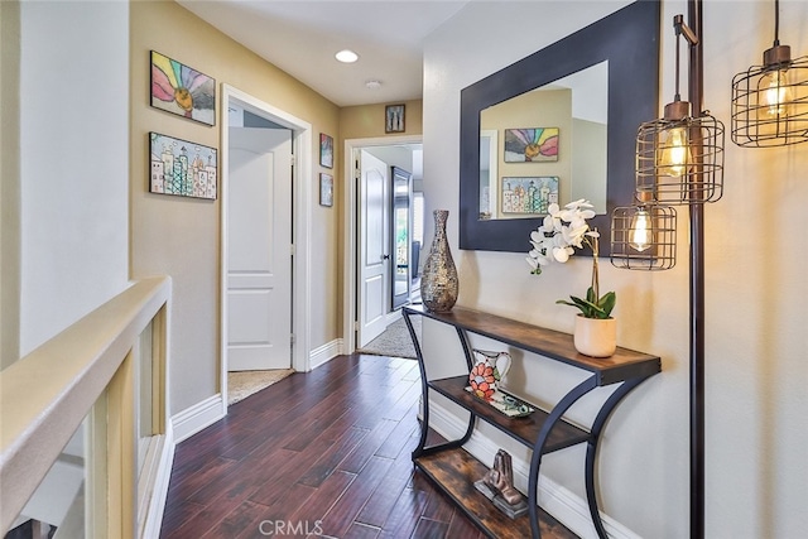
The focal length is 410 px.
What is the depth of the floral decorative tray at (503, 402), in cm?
173.2
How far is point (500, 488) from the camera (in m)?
1.783
